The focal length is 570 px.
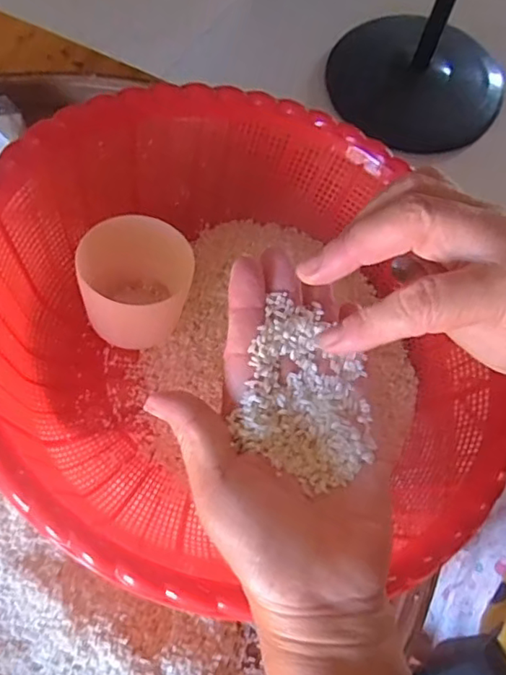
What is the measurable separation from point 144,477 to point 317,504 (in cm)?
18.1

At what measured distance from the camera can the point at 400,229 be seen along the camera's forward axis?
0.234m

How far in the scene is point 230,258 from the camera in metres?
0.486

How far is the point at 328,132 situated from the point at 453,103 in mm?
1398

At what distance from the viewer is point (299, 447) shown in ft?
0.875

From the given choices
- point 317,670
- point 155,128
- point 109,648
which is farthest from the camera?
point 155,128

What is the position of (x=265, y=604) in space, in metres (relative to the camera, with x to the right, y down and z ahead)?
(0.005, 0.111, 0.234)

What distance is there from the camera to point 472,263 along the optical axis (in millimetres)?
240

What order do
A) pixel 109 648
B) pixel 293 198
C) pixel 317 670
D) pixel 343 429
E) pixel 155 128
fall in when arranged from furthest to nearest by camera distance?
pixel 293 198 → pixel 155 128 → pixel 109 648 → pixel 343 429 → pixel 317 670

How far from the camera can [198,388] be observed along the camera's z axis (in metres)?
0.417

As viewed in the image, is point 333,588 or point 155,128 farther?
point 155,128

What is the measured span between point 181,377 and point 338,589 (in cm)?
21.9

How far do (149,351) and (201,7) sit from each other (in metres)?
1.659

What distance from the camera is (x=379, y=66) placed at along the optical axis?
164.3cm

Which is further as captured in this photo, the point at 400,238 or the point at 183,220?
the point at 183,220

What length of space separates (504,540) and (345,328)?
0.970ft

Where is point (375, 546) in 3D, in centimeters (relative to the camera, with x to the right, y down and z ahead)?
(5.2, 8.9, 24.4)

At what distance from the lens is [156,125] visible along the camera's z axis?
1.442 feet

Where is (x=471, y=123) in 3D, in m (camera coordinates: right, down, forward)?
(0.627, -0.614, 1.703)

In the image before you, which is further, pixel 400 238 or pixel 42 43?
pixel 42 43

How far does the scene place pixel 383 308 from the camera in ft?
0.798

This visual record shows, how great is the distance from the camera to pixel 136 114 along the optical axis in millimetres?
427

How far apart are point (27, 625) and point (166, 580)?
188mm
